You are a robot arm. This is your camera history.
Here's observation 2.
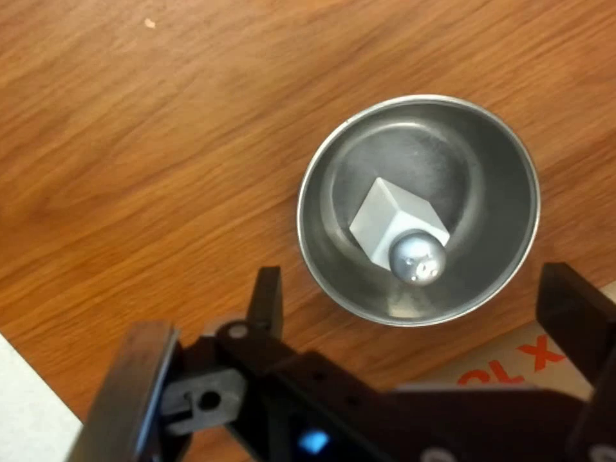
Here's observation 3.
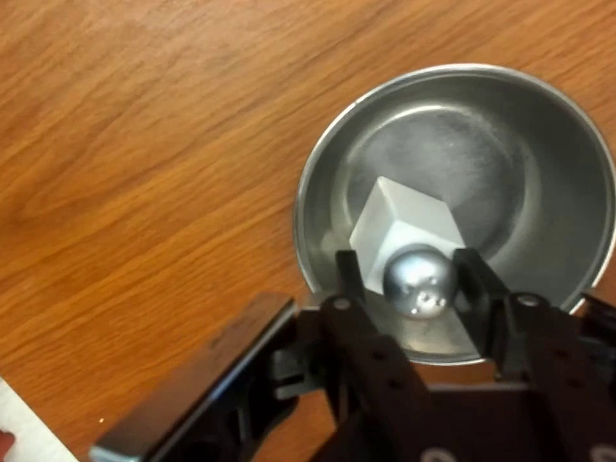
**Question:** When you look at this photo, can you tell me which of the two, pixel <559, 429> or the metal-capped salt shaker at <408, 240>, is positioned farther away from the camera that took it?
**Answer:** the metal-capped salt shaker at <408, 240>

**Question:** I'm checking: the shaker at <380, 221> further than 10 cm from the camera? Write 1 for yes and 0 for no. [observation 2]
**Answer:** 1

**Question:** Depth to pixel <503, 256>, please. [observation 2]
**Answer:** 23.6 cm

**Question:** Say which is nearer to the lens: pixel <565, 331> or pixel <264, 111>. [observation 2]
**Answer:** pixel <565, 331>

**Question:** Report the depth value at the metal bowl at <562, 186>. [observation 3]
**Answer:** 18.7 cm

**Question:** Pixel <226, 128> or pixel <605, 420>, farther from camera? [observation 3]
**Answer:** pixel <226, 128>

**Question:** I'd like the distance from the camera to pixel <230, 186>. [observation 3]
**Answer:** 23.1 cm

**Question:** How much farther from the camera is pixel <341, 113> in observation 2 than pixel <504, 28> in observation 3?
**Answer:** 6.6 cm

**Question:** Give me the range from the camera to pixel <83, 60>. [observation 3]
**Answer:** 22.0 cm

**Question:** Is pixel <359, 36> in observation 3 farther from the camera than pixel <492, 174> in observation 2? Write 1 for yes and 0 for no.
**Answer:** 0

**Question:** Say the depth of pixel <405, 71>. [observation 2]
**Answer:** 25.5 cm

